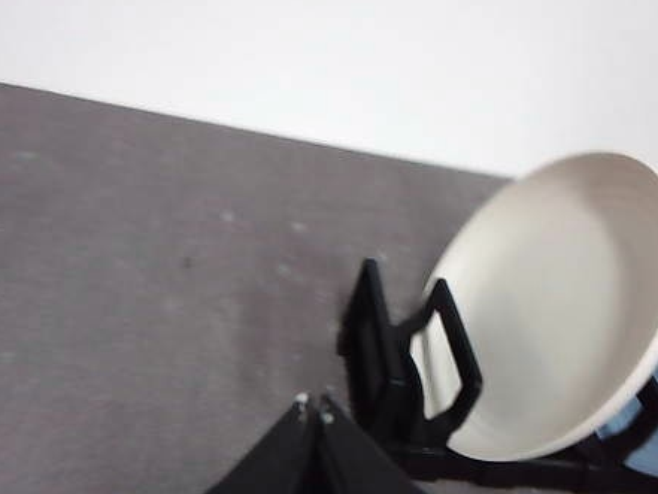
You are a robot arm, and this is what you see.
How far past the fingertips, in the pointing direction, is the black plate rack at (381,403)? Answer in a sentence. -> Ignoring sideways offset, the black plate rack is ahead of the fingertips along the tool axis by 21.4 cm.
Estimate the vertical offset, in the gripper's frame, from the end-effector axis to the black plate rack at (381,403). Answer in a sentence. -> For the arm to point straight at the black plate rack at (381,403), its up/down shift in the gripper's frame is 12.3 cm down.
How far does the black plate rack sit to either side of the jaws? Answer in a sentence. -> The lateral shift required before the jaws line up with the black plate rack is 3.7 cm right.
